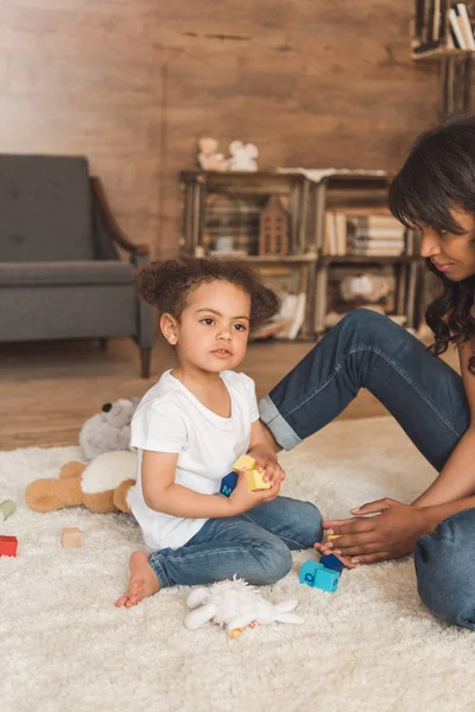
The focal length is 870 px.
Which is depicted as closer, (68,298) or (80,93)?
(68,298)

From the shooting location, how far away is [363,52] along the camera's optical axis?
4.69 m

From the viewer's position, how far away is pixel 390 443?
254cm

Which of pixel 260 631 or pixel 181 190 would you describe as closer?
pixel 260 631

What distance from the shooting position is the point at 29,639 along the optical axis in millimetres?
1322

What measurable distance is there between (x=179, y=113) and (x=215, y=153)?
268 mm

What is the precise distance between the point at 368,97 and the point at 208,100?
0.94 m

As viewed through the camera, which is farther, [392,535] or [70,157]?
[70,157]

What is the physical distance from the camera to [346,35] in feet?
15.2

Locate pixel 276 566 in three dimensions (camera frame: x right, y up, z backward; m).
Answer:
(0.07, -0.37, -1.50)

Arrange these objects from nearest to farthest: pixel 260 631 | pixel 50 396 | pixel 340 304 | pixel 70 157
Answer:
pixel 260 631, pixel 50 396, pixel 70 157, pixel 340 304

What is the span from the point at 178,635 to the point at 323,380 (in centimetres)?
66

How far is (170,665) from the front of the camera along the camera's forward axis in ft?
4.10

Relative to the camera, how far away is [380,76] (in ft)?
15.6

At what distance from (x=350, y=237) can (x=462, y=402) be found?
2997mm

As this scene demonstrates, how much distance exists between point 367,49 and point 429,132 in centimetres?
348

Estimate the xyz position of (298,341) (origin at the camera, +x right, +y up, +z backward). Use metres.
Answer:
(0.32, 0.08, -4.48)

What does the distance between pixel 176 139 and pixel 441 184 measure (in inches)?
124

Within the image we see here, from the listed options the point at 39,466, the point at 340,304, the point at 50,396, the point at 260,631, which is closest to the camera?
the point at 260,631

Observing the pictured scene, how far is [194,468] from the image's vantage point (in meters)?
1.55

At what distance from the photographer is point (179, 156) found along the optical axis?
4.42 meters

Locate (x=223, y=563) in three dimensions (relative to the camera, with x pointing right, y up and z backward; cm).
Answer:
(-2, -36, -148)

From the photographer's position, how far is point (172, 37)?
4.29m
